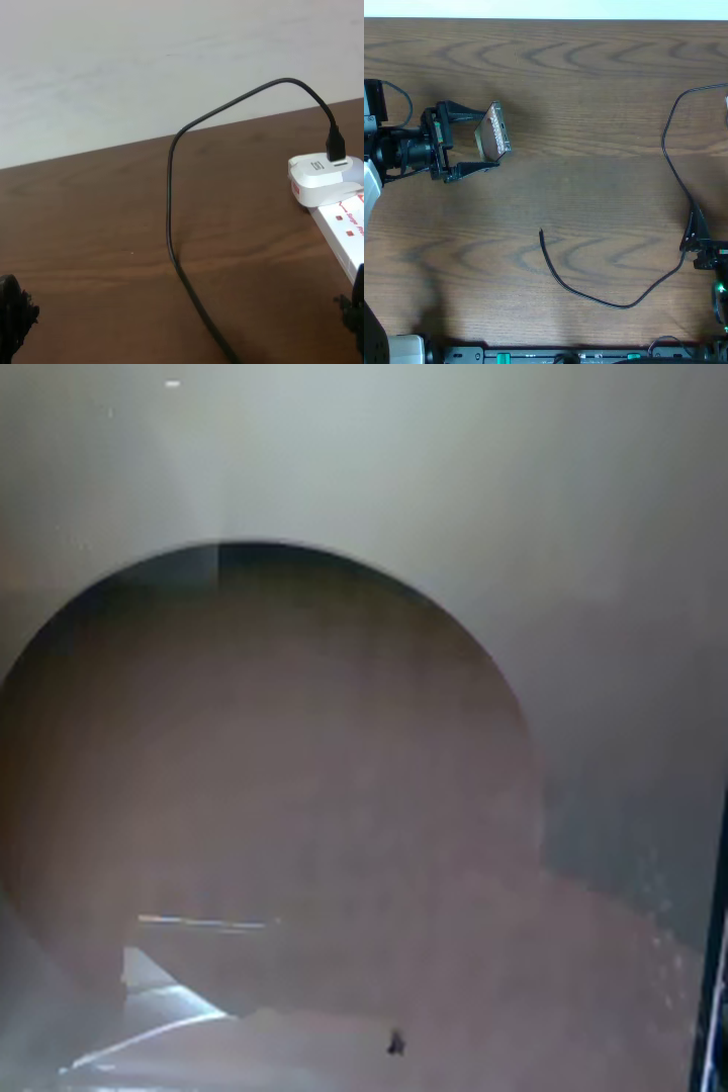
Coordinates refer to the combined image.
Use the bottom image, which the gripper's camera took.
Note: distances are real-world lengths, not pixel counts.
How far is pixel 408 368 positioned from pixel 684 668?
0.097ft

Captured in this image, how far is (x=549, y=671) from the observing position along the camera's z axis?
7.3cm

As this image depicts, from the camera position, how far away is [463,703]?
7.4cm

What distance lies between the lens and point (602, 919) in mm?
80

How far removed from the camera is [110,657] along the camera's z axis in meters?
0.073

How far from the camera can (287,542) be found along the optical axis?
0.227ft

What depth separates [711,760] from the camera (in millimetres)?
75

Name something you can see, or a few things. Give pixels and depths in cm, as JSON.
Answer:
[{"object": "phone", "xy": [246, 775], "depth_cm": 7.6}]

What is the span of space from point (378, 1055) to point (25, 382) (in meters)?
0.061

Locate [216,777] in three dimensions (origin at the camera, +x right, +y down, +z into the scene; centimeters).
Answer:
(-1.2, 0.4, 7.6)

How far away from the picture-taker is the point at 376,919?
0.261 ft

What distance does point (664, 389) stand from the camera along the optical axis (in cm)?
6.5

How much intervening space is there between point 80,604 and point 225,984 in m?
0.034

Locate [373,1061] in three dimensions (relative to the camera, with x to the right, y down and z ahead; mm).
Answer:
(1, 29, 84)
